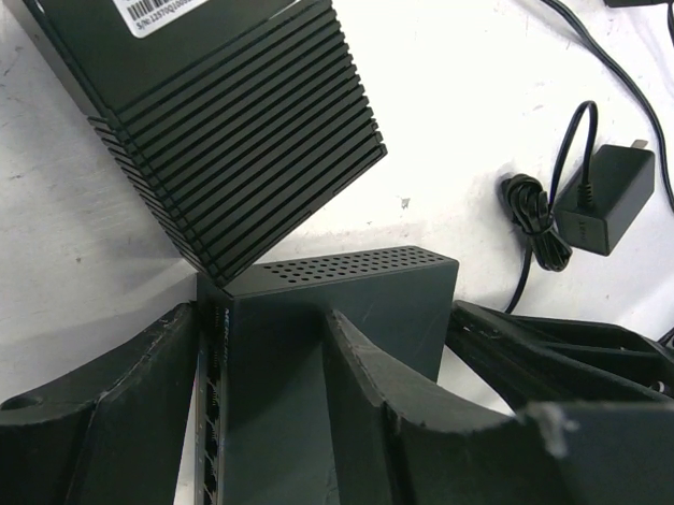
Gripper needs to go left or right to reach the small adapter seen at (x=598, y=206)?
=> Right
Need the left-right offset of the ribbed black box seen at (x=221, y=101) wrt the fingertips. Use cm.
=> 0.8 cm to the left
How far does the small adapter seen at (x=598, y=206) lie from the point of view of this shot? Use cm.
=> 23.0 cm
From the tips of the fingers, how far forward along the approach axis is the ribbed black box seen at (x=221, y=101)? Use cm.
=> 1.8 cm
